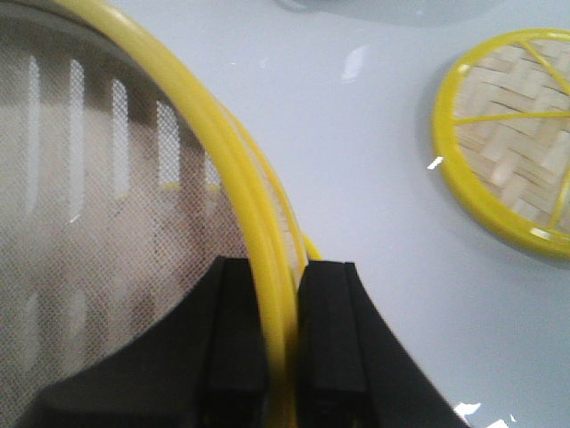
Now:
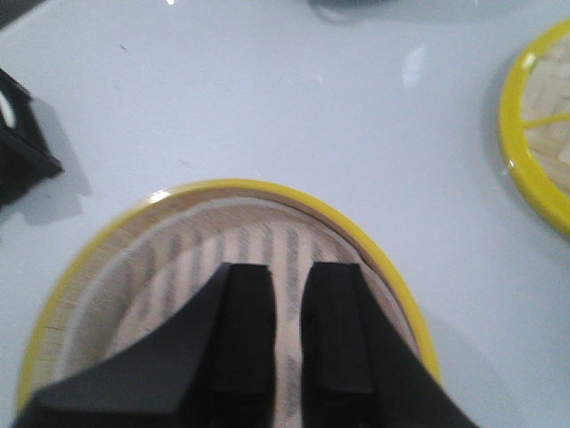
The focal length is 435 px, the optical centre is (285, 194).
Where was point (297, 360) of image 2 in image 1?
hidden
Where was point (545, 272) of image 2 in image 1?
[461, 255]
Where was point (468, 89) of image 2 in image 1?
[408, 86]
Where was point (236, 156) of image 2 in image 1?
hidden
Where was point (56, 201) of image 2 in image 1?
out of view
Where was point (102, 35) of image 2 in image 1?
out of view
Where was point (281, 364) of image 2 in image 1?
hidden
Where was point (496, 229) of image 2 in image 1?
[422, 214]
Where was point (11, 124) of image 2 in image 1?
out of view
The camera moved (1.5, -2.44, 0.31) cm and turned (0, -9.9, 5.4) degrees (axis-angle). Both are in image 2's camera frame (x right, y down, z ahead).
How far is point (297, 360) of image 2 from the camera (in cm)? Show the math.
Match in image 1: hidden, so can't triangulate
Depth: about 26.7 cm
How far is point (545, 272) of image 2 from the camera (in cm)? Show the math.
Match in image 1: (461, 255)
Lens distortion: small
Corrected for the turn = (461, 255) rotated by (0, 9.9, -5.4) degrees = (562, 239)
Shift in y = 239 - 272 = -33 px
Pixels from centre = 239 - 194 = 45 px
Depth = (focal length * move down - pixels from centre * move ahead) / shift = (435 * (-2.44) - 45 * 0.31) / (-33) = (-1061.4 - 13.95) / (-33) = -1075.35 / (-33) = 32.6 cm
